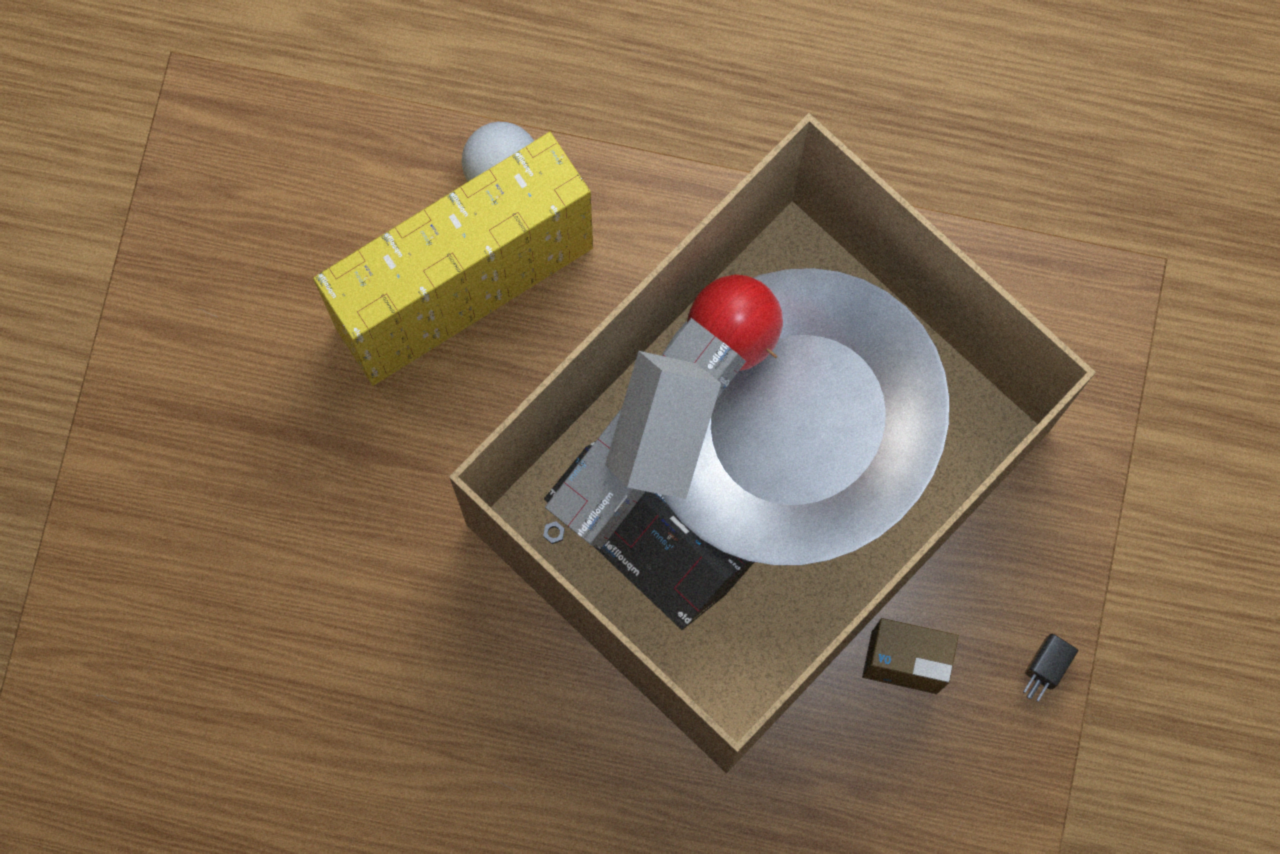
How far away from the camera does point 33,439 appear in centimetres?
307.2

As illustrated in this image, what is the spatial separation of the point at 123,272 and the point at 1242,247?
1460mm

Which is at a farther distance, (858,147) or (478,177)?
(858,147)

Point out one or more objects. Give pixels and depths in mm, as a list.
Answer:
- plate (821, 427): 2108 mm
- block (662, 425): 1981 mm

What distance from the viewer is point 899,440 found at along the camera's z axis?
2.08m

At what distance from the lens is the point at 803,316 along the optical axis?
213.5 cm

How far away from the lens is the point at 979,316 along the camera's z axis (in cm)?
210.4

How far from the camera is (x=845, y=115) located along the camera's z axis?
315.8 cm

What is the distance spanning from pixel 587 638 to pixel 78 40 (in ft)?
4.45

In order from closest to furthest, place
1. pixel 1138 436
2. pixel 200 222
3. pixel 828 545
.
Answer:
pixel 828 545, pixel 200 222, pixel 1138 436

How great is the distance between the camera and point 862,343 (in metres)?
2.12

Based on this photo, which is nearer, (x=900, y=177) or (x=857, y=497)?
(x=857, y=497)

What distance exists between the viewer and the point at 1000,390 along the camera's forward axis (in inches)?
87.52

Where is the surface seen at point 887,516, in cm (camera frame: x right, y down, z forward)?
(19.4, 7.0, 206.0)

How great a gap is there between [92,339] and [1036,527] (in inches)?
52.73

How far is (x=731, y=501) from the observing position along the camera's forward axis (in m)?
2.10

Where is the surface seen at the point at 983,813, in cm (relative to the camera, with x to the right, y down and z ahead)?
(28.2, 31.8, 215.4)

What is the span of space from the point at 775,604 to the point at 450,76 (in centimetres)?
118.4
